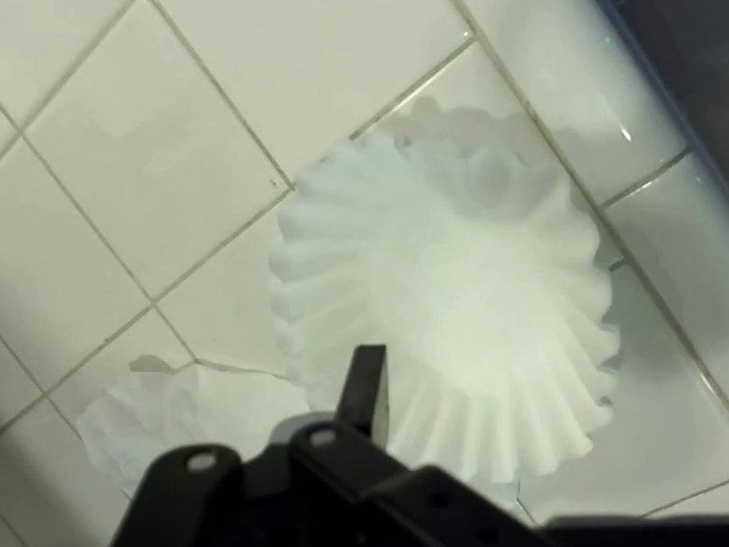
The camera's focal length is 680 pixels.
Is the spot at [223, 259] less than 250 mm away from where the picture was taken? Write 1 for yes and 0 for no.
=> 0
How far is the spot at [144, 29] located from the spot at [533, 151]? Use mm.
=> 190 mm.
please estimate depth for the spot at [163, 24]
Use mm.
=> 328 mm.
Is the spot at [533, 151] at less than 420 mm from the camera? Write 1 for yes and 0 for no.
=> 1
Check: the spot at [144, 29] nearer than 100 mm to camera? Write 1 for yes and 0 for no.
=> 0
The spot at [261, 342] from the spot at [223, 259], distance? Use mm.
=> 47 mm.
